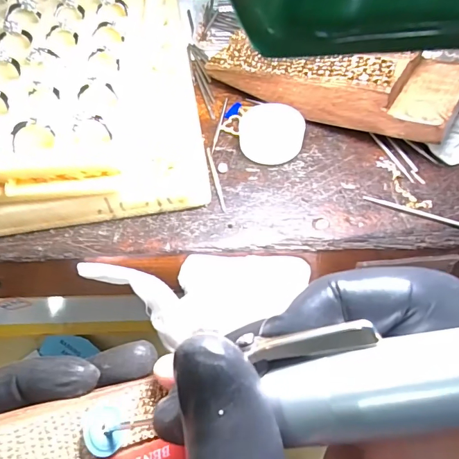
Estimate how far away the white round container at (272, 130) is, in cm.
20.5
